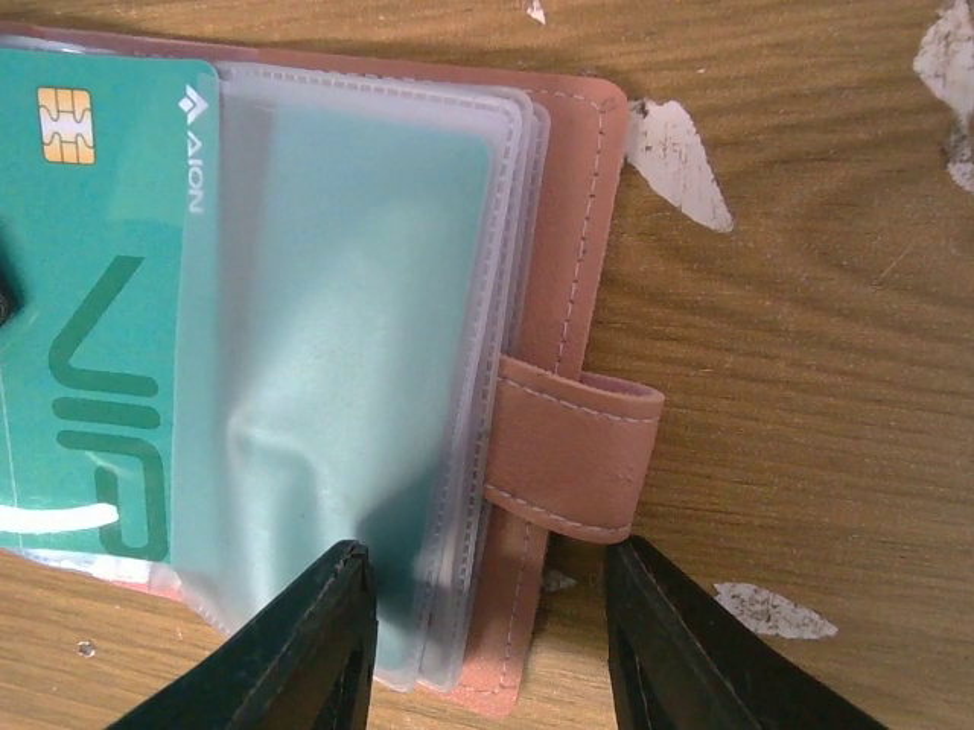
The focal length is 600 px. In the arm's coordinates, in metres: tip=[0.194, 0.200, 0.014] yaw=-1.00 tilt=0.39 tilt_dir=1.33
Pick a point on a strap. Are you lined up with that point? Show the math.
Strap: at (569, 440)
Going straight down, the gripper lands at: (492, 571)
Gap right in the image ≈ 0.013 m
Gap up in the image ≈ 0.025 m
Image right, in the arm's axes = (cos(yaw), sin(yaw)) = (cos(-1.00), sin(-1.00)) = (0.540, -0.841)
Image up, in the arm's axes = (-sin(yaw), cos(yaw)) = (0.841, 0.540)
Move = gap right × image right + gap up × image up = 0.013 × (0.540, -0.841) + 0.025 × (0.841, 0.540) = (0.028, 0.003) m
Target = tip + move = (0.194, 0.200) + (0.028, 0.003) = (0.222, 0.203) m
Distance to move = √(0.028² + 0.003²) = 0.028 m
Lined up (within 0.02 m)? 0.028 ≥ 0.02, so no
